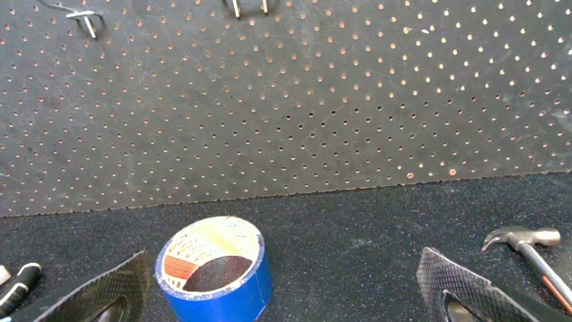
(1) Does the robot need to move its hand up or down, as its camera sees things, to point at the blue tape roll at [216, 266]?
Solution: down
(2) How far to go forward till I'm level with the blue tape roll at [216, 266]?
Solution: 0.133 metres
(3) I need the approach-axis distance from the fingertips to the hammer at [527, 246].
Solution: 0.121 metres
(4) Looking at the image, how far left or right of the fingertips is the hammer at [527, 246]?
Solution: 0.211 metres to the right
